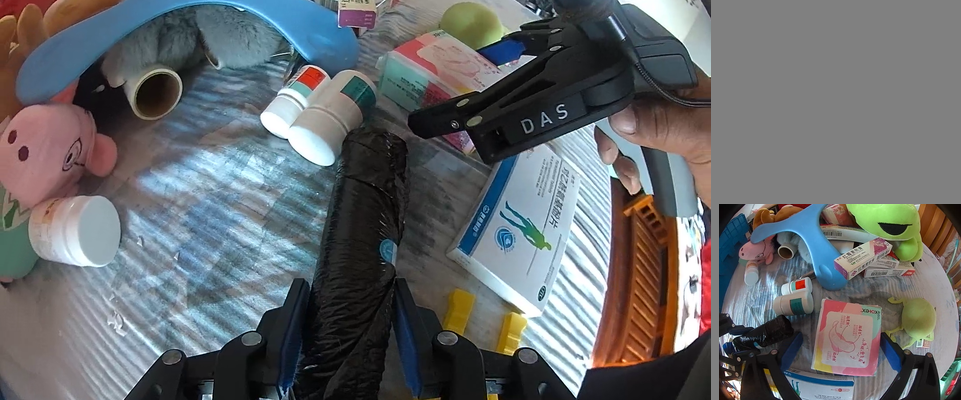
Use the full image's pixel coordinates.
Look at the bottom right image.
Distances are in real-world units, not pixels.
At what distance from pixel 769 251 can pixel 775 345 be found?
232mm

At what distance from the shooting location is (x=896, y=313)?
5.54 inches

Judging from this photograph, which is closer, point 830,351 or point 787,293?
point 830,351

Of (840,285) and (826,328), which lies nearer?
(826,328)

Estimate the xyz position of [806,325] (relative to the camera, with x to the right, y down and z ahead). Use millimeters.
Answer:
(-51, 30, 133)

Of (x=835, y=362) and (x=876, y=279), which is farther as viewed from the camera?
(x=876, y=279)

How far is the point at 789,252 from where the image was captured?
182 millimetres

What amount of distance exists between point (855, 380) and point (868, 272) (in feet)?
0.587

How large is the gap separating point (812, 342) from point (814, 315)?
4.1cm

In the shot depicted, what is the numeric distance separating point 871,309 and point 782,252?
9.32 inches

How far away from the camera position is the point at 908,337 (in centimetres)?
12.3

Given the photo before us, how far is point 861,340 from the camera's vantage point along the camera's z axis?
0.084m

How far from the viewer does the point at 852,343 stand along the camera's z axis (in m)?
0.083

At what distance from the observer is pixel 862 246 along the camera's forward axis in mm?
112

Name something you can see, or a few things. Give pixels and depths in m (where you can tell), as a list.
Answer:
- pink pig plush (756, 251)
- green frog plush (893, 223)
- pink Kotex pack (847, 337): 0.086 m
- small green plush (919, 318): 0.094 m
- blue crate (729, 241)

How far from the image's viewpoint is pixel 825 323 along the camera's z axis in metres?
0.092

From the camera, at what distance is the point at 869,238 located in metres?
0.129

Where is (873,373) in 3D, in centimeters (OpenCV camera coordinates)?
(3.7, 7.3, 7.5)
